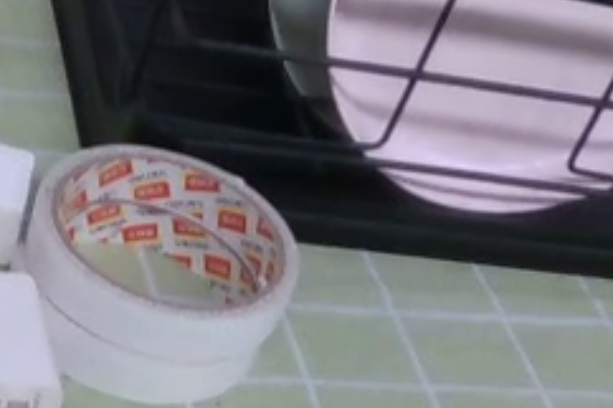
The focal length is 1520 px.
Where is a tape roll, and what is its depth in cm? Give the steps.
Location: (145, 348)
Edges: (25, 234), (280, 319)
Size in pixels = sqrt((280 - 25)^2 + (319 - 234)^2) = 269 px
Actual size: about 8.9 cm
Distance from the camera = focal length * actual size / size in pixels = 1520 * 8.9 / 269 = 50.3 cm
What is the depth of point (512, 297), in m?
0.609
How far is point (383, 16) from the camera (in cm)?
57.2
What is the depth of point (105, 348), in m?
0.492
